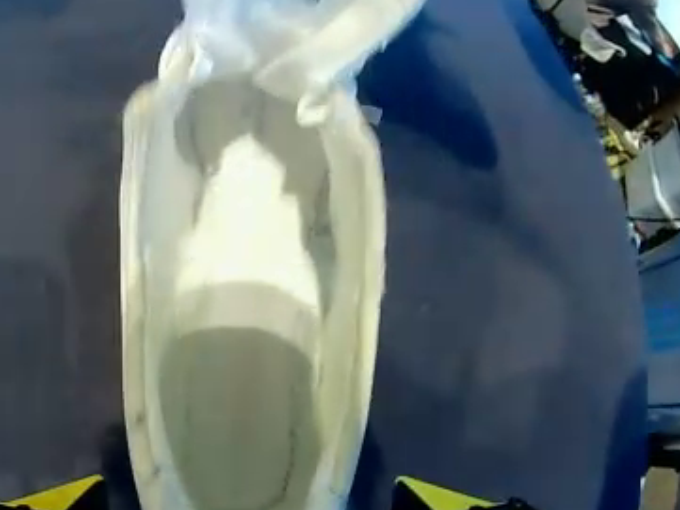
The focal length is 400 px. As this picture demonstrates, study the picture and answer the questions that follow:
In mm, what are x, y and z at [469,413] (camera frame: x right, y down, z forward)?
(77, 84, 204)

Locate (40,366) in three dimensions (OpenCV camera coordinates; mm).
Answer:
(-148, 51, 152)

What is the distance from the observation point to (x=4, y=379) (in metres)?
0.143

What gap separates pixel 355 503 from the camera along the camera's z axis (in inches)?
6.75

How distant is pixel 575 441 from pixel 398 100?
0.260 meters

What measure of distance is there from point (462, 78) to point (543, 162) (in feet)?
0.300

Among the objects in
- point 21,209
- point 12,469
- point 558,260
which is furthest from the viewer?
point 558,260

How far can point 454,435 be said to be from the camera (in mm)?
197

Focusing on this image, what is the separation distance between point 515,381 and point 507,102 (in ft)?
0.737

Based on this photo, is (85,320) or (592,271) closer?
(85,320)

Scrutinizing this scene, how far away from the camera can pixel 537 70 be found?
1.135 ft

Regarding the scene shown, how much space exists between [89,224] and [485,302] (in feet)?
0.751

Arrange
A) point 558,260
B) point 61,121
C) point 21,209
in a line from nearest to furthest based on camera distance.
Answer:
point 21,209, point 61,121, point 558,260

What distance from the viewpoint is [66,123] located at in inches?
7.89

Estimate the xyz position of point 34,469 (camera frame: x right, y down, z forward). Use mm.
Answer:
(-149, 103, 132)

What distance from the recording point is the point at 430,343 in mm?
210

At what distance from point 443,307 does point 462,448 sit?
0.260 ft

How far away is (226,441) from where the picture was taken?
157 millimetres

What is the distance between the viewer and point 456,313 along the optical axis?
0.221 m

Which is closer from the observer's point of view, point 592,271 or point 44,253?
point 44,253

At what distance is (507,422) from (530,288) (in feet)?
0.283

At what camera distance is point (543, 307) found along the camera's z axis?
242mm

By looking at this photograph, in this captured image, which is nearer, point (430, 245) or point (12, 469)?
point (12, 469)
